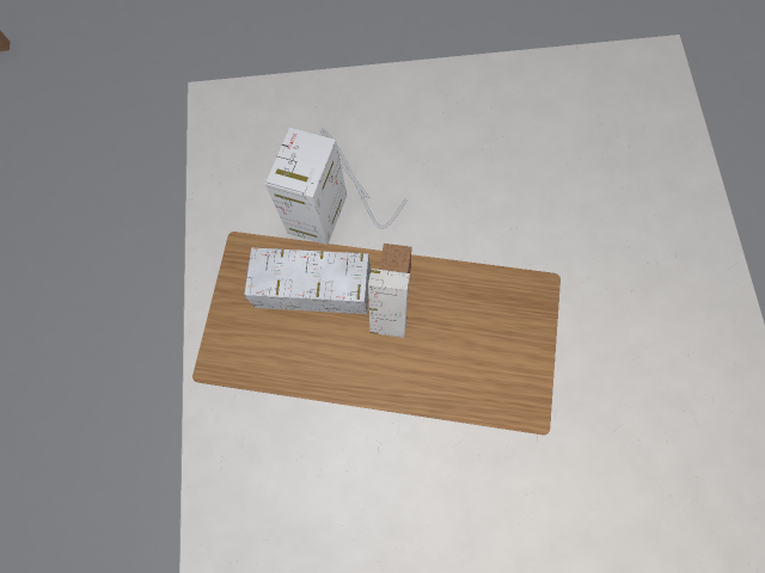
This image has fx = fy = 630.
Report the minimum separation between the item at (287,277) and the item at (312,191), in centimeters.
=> Approx. 4.5 centimetres.
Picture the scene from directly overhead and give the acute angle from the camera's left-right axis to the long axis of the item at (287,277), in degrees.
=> Approx. 4 deg.
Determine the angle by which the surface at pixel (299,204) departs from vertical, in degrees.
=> Approx. 0 deg.
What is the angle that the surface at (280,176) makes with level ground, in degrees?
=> Approx. 0 deg.
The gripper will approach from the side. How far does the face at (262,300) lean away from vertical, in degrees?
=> Approx. 2 deg.
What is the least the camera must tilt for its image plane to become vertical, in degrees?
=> Approx. 71 deg.
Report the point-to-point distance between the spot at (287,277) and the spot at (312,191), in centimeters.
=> Approx. 17.7 centimetres.
